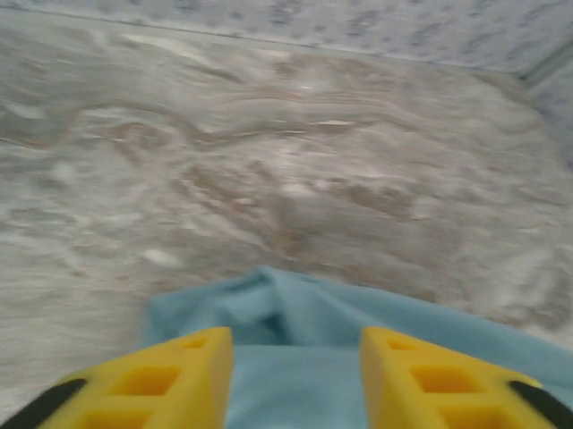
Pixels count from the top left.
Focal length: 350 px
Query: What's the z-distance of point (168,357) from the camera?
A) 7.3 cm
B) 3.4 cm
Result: A
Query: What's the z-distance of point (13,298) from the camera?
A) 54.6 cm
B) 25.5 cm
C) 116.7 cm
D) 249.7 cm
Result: B
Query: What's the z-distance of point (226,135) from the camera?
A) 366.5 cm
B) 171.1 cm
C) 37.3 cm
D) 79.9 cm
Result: C
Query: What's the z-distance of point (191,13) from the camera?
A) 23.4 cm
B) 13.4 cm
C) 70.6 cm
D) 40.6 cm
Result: D
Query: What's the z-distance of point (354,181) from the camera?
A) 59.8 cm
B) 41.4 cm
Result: B
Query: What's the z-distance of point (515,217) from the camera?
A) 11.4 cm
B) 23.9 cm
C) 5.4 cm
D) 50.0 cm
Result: D
